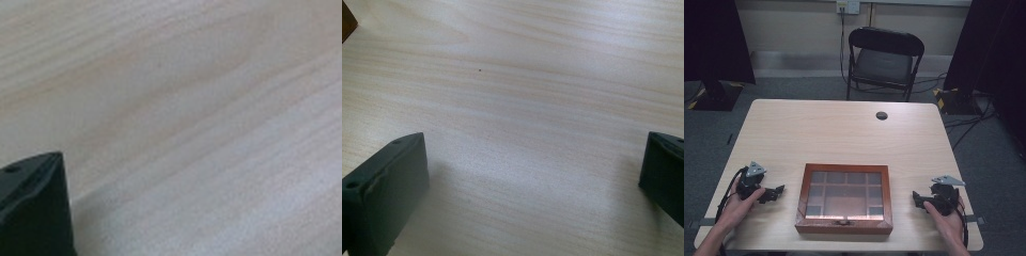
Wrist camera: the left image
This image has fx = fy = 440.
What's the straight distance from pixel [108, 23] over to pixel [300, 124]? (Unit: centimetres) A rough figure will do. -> 6 cm
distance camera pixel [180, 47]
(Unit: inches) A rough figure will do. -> 5 in
